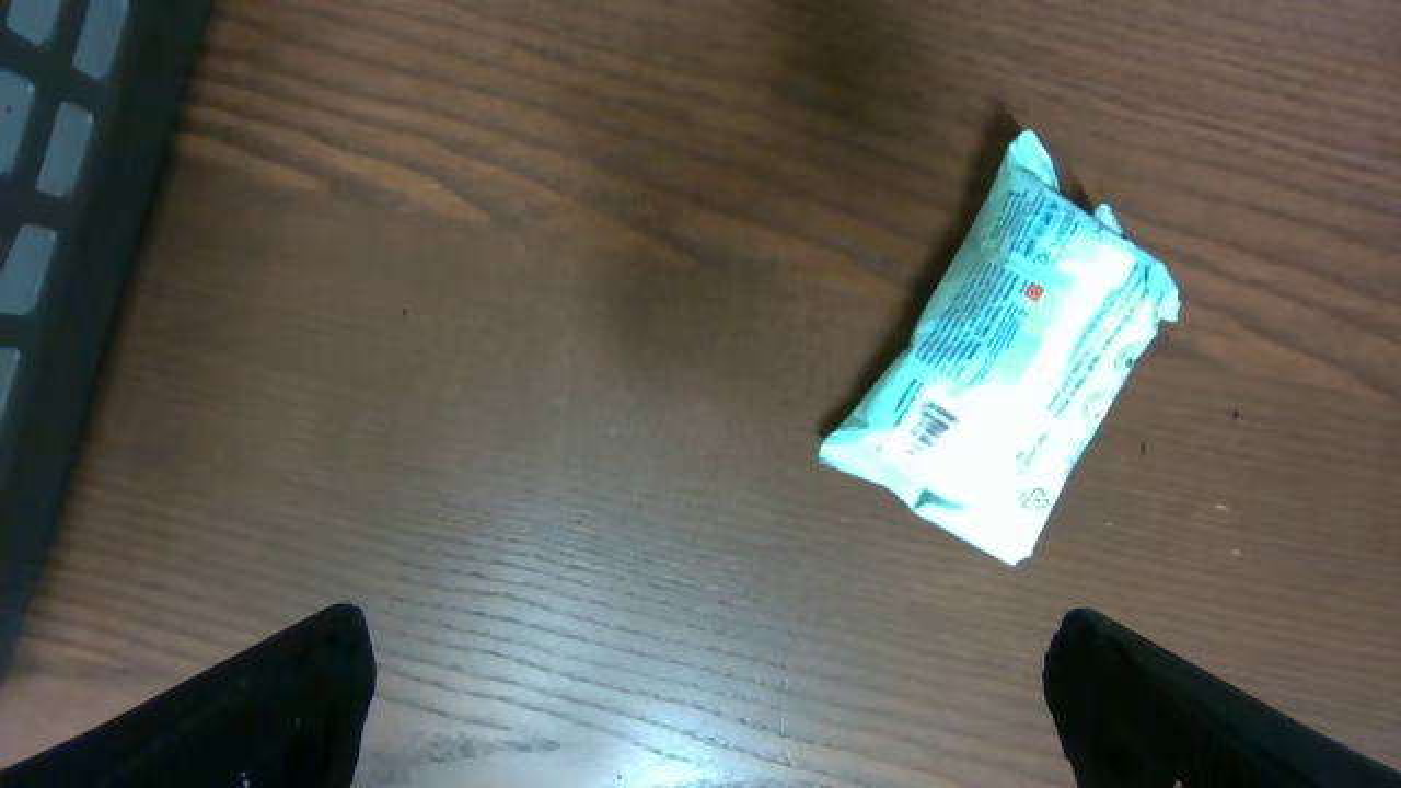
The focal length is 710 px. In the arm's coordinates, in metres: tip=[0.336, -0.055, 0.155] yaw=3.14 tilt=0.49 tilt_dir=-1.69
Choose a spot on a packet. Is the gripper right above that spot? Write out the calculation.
Packet: pixel (966, 434)
Going straight down, the gripper lands at: (675, 502)
Offset right in the image ≈ 0.097 m
Offset up in the image ≈ 0.027 m
Image right, in the arm's axes = (cos(yaw), sin(yaw)) = (cos(3.14), sin(3.14)) = (-1.000, 0.002)
Image up, in the arm's axes = (-sin(yaw), cos(yaw)) = (-0.002, -1.000)
Move = offset right × image right + offset up × image up = 0.097 × (-1.000, 0.002) + 0.027 × (-0.002, -1.000) = (-0.097, -0.027) m
Target = tip + move = (0.336, -0.055) + (-0.097, -0.027) = (0.239, -0.082) m
Length of the move = √((-0.097)² + (-0.027)²) = 0.101 m
Lined up (within 0.02 m)? 0.101 ≥ 0.02, so no
